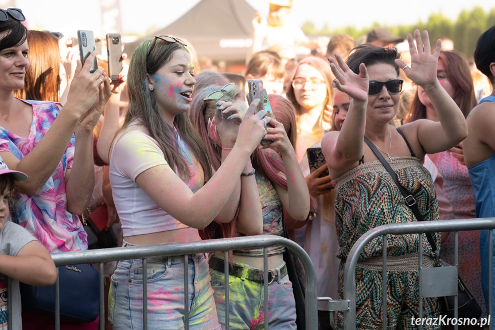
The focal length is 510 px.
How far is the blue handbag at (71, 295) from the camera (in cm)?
207.0
